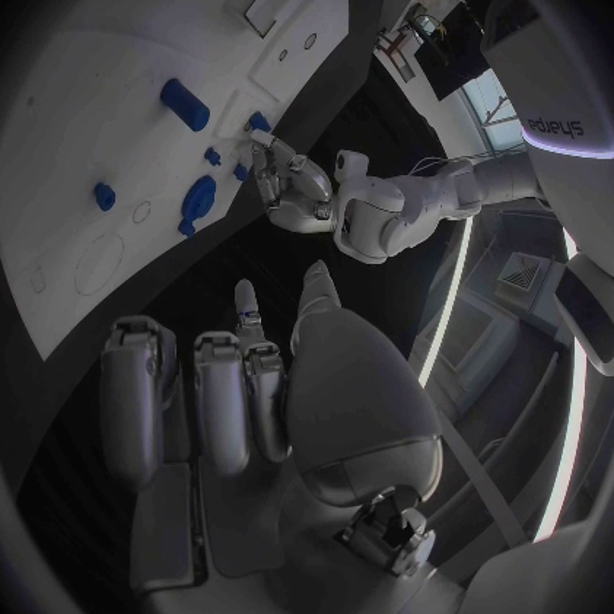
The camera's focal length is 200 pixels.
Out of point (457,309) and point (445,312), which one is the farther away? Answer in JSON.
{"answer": "point (457,309)"}
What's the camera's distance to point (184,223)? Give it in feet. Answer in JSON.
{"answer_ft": 0.8}
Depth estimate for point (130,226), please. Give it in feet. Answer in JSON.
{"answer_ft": 0.4}
